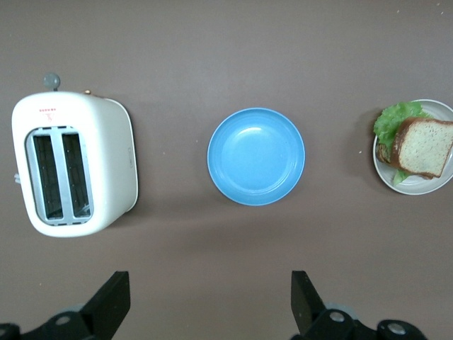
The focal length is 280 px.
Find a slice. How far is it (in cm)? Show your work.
Position in the image: (423, 139)
Endpoints: (415, 173), (429, 118)
Size in pixels = sqrt((429 - 415)**2 + (173 - 118)**2) = 57 px
Real size ~ 10.8 cm
Distance from the camera = focal length * real size / size in pixels = 280 * 10.8 / 57 = 53.1 cm
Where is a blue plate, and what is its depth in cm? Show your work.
Position in the image: (255, 150)
Endpoints: (207, 156), (304, 156)
Size in pixels = 304 - 207 = 97 px
Real size ~ 19.9 cm
Distance from the camera = focal length * real size / size in pixels = 280 * 19.9 / 97 = 57.4 cm
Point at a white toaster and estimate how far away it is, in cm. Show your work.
Position in the image: (73, 137)
Endpoints: (66, 92), (86, 234)
Size in pixels = sqrt((86 - 66)**2 + (234 - 92)**2) = 143 px
Real size ~ 21.5 cm
Distance from the camera = focal length * real size / size in pixels = 280 * 21.5 / 143 = 42.1 cm
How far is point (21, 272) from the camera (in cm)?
59.8
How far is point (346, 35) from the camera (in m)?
0.551
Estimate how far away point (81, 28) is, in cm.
52.9
